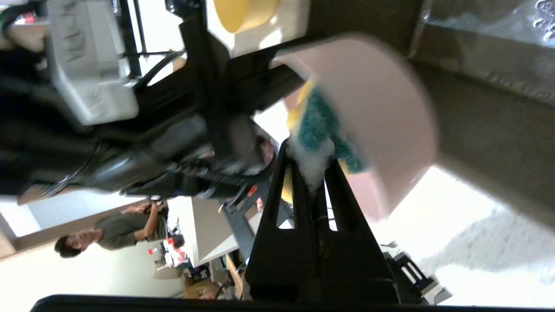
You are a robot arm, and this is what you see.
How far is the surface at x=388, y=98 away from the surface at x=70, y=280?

about 4.168 meters

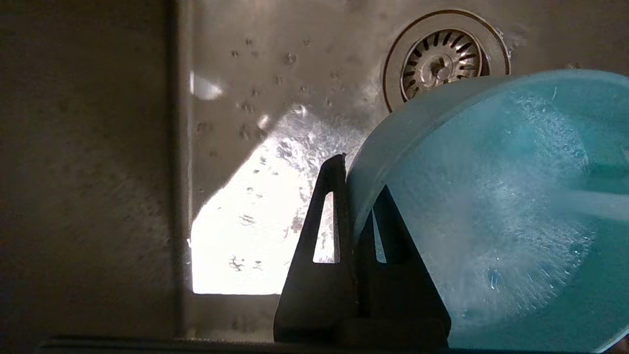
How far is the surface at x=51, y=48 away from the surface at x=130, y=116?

about 0.069 meters

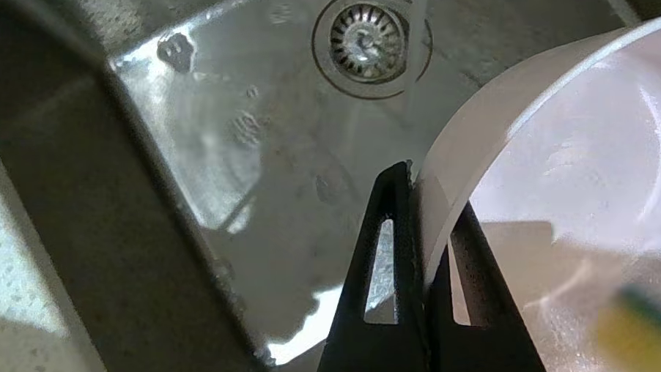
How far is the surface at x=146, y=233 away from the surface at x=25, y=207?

about 0.121 meters

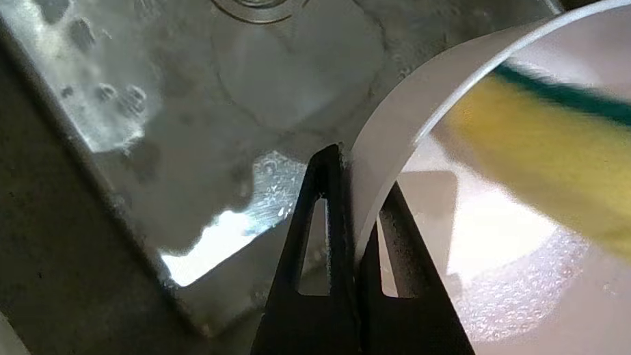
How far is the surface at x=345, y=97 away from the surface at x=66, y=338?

about 0.310 meters

